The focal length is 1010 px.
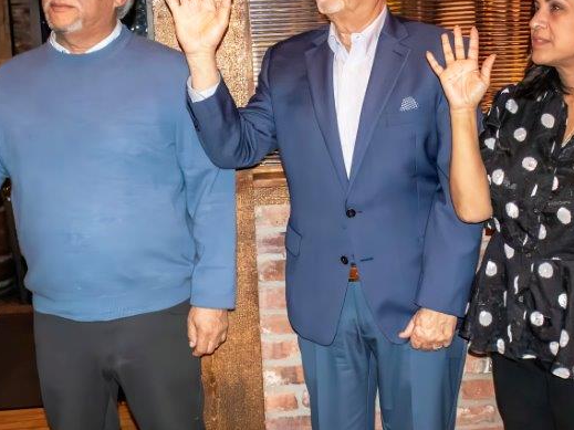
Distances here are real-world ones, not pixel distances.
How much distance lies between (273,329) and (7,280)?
421 centimetres

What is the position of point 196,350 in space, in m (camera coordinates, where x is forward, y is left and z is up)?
(2.67, 0.24, -0.36)

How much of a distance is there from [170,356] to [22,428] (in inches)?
79.0

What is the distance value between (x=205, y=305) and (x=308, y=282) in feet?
0.93

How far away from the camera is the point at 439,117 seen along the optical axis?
8.10ft

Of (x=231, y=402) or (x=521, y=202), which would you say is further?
(x=231, y=402)

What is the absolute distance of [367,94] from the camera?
2476mm

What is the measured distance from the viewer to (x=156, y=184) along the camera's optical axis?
2.62 metres

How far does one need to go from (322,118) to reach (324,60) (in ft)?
0.53

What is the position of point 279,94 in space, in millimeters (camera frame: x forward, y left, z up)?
(2600, 19, 305)

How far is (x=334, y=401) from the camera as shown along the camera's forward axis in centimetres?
263

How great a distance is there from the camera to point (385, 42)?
2.50m

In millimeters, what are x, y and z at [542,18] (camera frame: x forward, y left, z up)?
(2306, -579, 444)

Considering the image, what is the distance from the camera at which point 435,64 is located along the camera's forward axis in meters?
2.34

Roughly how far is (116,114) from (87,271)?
1.33 feet

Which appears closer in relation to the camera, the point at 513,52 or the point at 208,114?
the point at 208,114

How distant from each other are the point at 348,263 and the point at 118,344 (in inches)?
25.5

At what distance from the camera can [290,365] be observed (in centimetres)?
296

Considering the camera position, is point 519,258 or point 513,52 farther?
point 513,52

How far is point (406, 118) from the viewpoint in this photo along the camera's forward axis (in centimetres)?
246

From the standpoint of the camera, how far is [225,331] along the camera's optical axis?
271 cm
